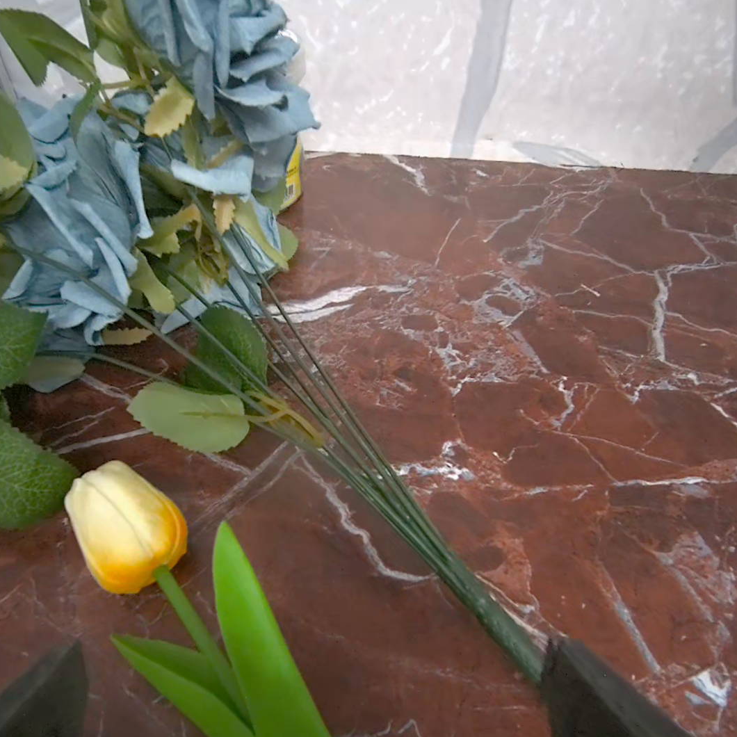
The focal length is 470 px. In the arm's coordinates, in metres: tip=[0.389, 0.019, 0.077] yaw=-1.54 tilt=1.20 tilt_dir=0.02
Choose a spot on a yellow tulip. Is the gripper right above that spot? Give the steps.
Yellow tulip: at (124, 524)
Where the gripper would land: (313, 704)
Gap right in the picture ~ -0.061 m
Gap up in the picture ~ 0.048 m
Picture right, in the arm's axes = (cos(yaw), sin(yaw)) = (cos(-1.54), sin(-1.54)) = (0.031, -1.000)
Picture up, in the arm's axes = (-sin(yaw), cos(yaw)) = (1.000, 0.031)
Move = gap right * picture right + gap up * picture up = -0.061 * (0.031, -1.000) + 0.048 * (1.000, 0.031) = (0.046, 0.062) m
Target = tip + move = (0.389, 0.019) + (0.046, 0.062) = (0.435, 0.081) m
Length of the move = sqrt(0.046**2 + 0.062**2) = 0.077 m
Lined up (within 0.02 m)? 0.077 >= 0.02, so no
